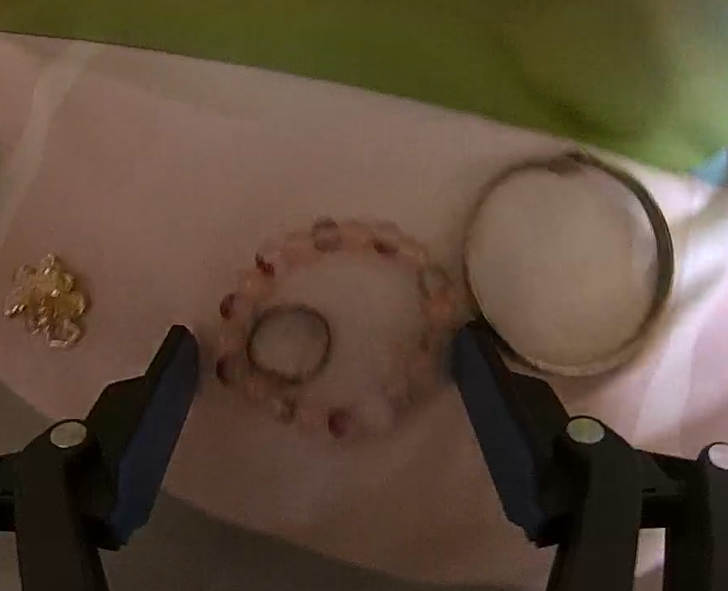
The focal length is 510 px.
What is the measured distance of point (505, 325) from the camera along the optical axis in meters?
0.123

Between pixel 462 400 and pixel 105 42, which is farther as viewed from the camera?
pixel 105 42

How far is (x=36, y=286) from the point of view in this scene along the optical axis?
0.115 m

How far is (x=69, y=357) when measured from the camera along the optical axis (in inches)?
4.76

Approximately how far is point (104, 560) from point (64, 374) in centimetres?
5.4

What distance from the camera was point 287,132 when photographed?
131 millimetres

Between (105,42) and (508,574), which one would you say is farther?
(105,42)

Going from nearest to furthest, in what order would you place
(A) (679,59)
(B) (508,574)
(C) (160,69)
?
(A) (679,59) → (B) (508,574) → (C) (160,69)

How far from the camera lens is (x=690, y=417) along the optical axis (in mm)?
119

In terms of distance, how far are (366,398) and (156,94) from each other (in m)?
0.105

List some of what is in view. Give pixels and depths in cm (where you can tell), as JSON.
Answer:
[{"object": "pink bead bracelet", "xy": [338, 327]}, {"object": "dark ring", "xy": [288, 340]}, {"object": "metal bangle", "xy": [571, 262]}, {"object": "gold brooch", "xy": [49, 298], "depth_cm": 11.5}]

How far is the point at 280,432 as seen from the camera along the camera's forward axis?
0.391 ft

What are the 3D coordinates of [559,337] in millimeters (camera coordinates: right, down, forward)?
(50, 12, 123)

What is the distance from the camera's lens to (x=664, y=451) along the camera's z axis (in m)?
0.118

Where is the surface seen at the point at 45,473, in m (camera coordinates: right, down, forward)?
(-0.048, 0.030, 0.064)

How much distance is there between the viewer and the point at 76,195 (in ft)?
0.419

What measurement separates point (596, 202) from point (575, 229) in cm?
1.1
